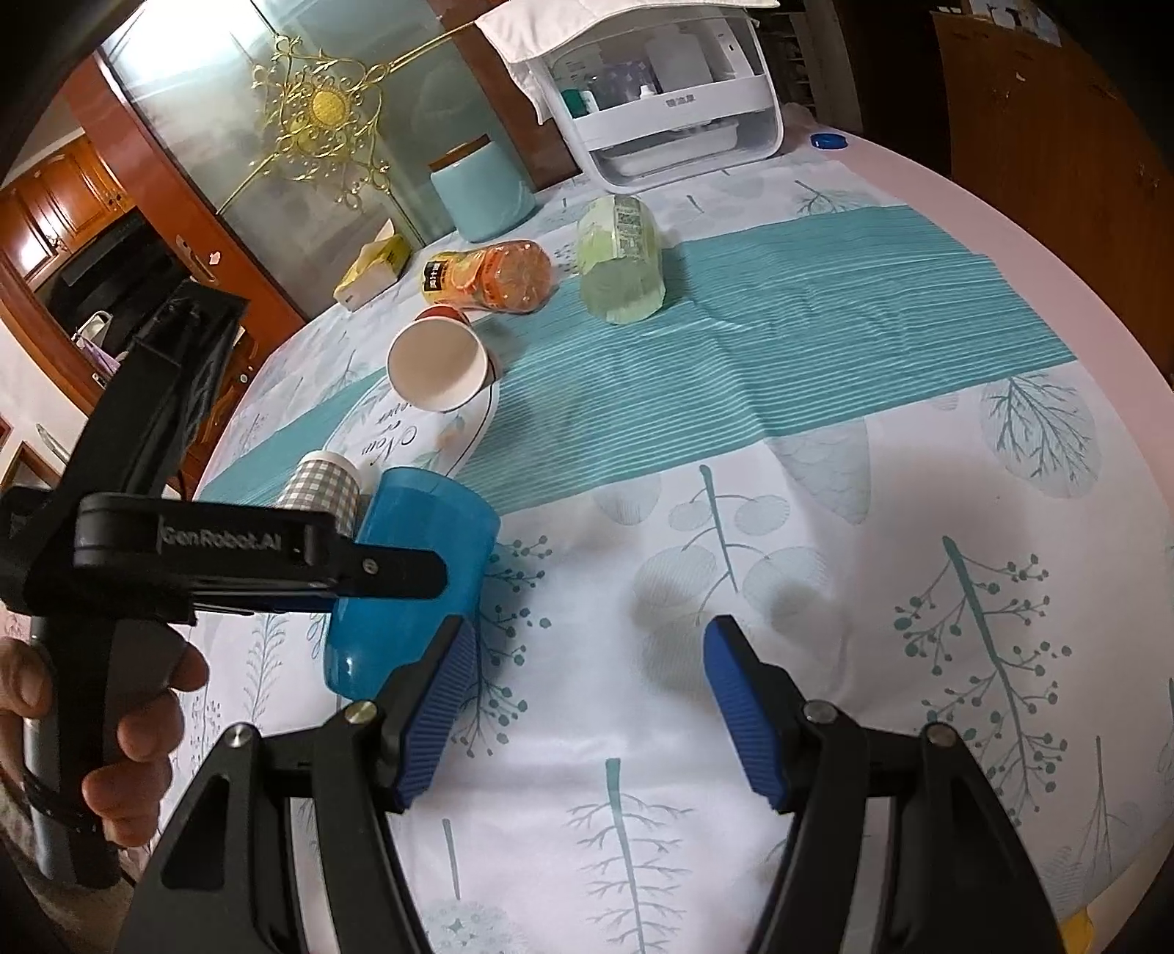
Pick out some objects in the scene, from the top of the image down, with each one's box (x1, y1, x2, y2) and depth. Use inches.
- light blue canister: [429, 135, 537, 243]; 17.9 in
- green plastic bottle: [577, 195, 666, 324]; 9.9 in
- yellow tissue pack: [334, 221, 412, 312]; 21.1 in
- white paper cup: [387, 306, 496, 412]; 11.6 in
- checkered paper cup: [275, 451, 360, 537]; 10.2 in

